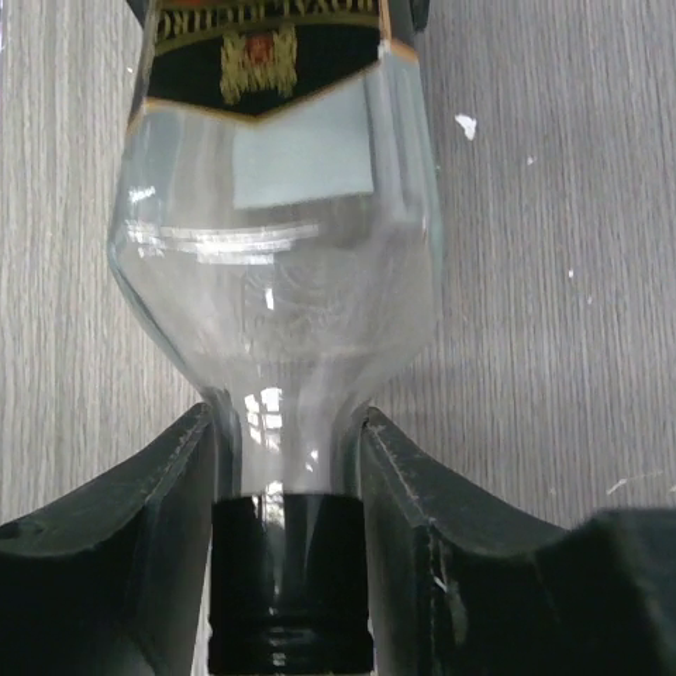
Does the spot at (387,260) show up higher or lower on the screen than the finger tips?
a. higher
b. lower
a
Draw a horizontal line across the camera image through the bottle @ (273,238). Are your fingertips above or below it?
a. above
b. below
b
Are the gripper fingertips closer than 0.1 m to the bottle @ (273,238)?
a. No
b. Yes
b
